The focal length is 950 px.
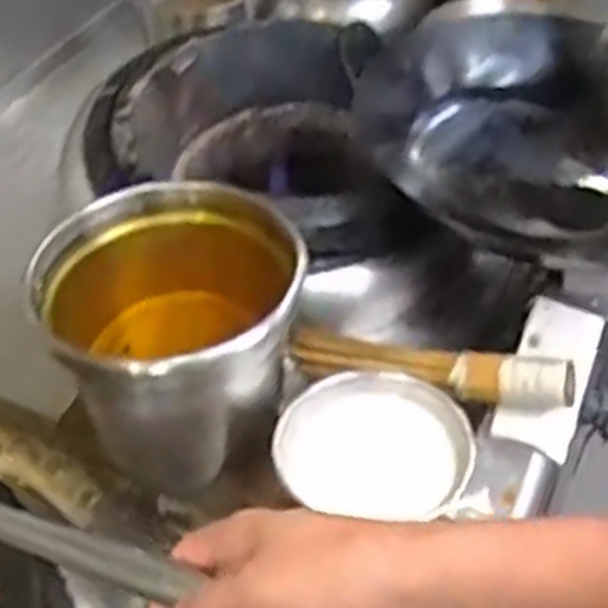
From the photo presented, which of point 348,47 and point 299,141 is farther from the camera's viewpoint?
point 299,141

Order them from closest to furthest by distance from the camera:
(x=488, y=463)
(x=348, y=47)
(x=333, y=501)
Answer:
(x=333, y=501) → (x=488, y=463) → (x=348, y=47)

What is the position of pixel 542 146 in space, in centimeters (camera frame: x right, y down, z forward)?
(29.0, -19.2, 114.2)

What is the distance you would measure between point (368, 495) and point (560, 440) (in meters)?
0.205

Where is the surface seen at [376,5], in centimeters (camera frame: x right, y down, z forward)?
(11.8, -48.7, 152.6)

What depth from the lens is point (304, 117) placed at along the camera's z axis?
4.402 feet

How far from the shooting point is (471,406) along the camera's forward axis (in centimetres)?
90.2

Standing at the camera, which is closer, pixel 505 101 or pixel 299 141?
pixel 505 101

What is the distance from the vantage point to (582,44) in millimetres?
1119

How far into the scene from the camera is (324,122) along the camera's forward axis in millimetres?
1334

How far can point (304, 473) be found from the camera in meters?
0.810

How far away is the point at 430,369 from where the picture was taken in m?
0.936

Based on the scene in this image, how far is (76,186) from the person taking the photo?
1.156m

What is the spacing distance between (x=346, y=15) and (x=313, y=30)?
30.9 cm

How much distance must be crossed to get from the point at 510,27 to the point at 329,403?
55.3cm

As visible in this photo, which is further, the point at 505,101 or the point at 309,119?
the point at 309,119

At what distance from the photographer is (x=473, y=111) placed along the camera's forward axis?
3.721 ft

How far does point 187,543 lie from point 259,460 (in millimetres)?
391

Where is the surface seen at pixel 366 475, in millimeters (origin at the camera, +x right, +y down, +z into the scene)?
(53, 145, 819)

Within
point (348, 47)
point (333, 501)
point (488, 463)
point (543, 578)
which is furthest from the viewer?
point (348, 47)

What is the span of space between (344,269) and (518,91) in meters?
0.317

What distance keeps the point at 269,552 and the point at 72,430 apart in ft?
1.792

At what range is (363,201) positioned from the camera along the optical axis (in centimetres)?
102.9
